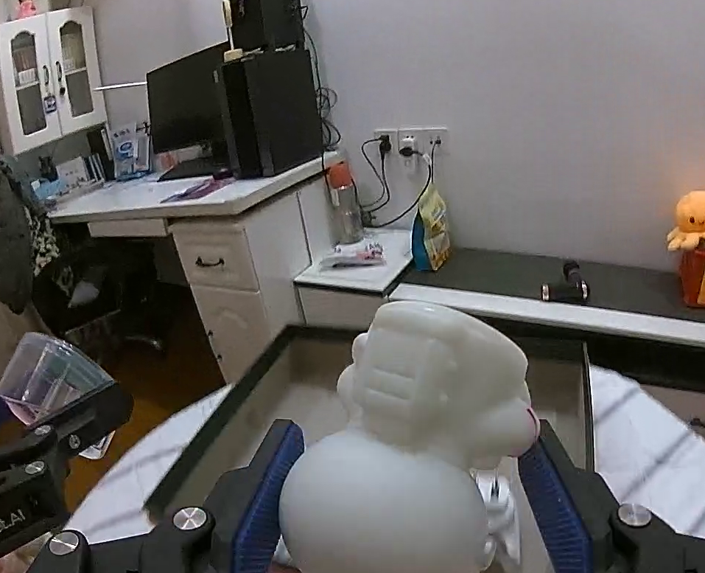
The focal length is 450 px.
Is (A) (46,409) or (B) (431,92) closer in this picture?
(A) (46,409)

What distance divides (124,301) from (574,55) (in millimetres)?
1829

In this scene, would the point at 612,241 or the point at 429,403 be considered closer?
the point at 429,403

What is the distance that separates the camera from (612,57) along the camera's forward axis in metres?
0.966

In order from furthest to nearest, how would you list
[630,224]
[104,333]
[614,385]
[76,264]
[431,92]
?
1. [104,333]
2. [76,264]
3. [431,92]
4. [630,224]
5. [614,385]

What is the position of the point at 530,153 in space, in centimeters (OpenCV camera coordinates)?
(50.4, -39.6, 121.1)

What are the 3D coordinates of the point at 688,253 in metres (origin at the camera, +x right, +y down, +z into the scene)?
(0.864, -0.102, 0.945)

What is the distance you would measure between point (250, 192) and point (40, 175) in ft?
5.271

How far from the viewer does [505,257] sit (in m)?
1.332

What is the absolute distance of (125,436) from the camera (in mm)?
1446

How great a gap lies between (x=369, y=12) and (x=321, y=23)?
0.180m

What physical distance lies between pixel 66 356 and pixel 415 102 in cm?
133.9

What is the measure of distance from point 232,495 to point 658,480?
12.51 inches

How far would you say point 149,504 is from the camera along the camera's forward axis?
0.852 ft

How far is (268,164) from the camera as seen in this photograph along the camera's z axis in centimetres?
128.1

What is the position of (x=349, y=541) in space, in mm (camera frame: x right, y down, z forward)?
(-2, 46, 74)

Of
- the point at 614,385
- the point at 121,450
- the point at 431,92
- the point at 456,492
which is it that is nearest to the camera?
the point at 456,492

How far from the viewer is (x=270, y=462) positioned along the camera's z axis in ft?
0.311

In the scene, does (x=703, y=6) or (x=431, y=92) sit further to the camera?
(x=431, y=92)

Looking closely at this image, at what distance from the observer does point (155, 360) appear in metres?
1.864

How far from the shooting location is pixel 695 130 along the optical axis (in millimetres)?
922

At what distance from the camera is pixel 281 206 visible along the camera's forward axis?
127.2 cm

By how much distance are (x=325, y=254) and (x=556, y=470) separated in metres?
1.396
